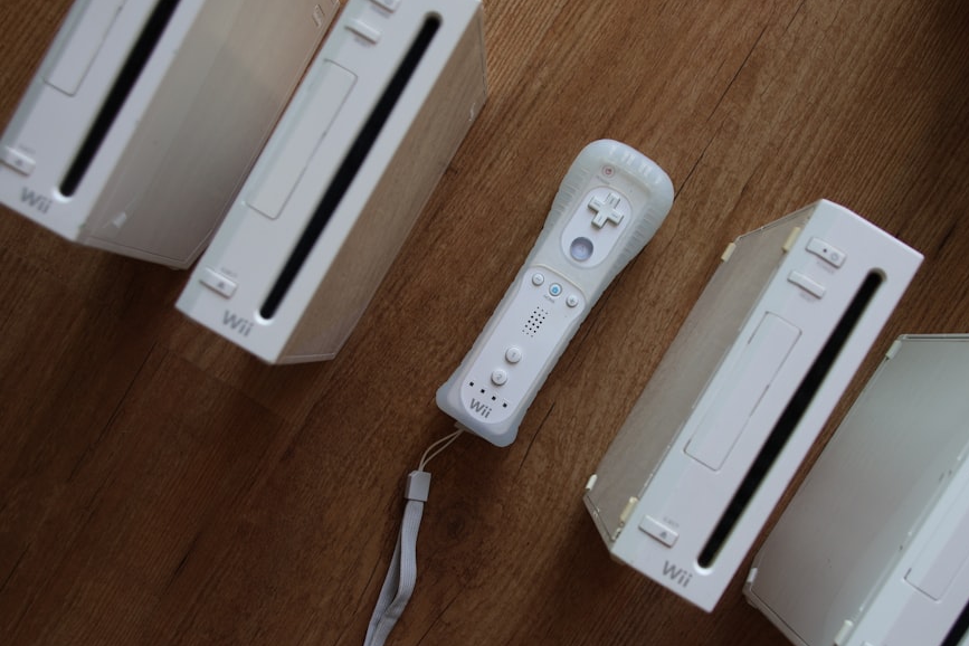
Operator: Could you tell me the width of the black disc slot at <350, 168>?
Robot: 0.7 centimeters
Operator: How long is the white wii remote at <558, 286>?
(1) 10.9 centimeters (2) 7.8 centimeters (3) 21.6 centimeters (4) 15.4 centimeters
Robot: (4) 15.4 centimeters
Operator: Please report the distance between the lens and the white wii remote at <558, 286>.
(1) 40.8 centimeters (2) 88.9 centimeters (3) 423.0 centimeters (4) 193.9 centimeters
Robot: (1) 40.8 centimeters
